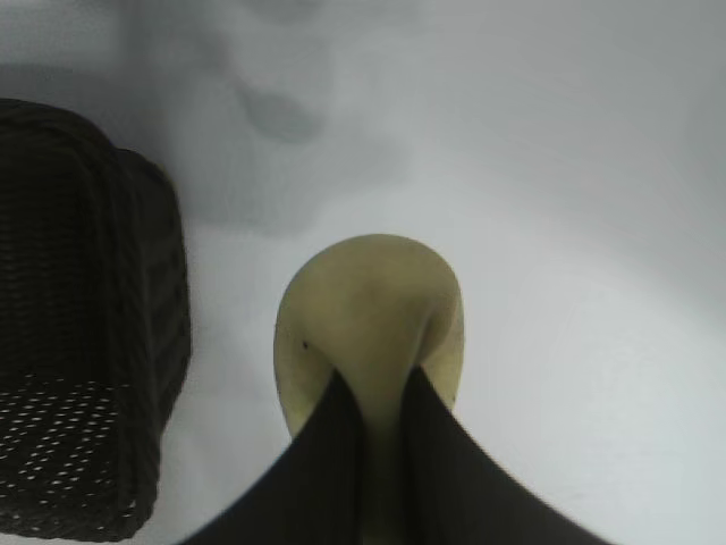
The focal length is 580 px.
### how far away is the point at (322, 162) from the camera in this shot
0.324 m

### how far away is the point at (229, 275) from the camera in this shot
0.341 m

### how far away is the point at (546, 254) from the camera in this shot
0.300 m

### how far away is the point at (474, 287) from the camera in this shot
0.309 m

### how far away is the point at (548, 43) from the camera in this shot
0.290 m

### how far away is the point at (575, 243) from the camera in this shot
0.296 m

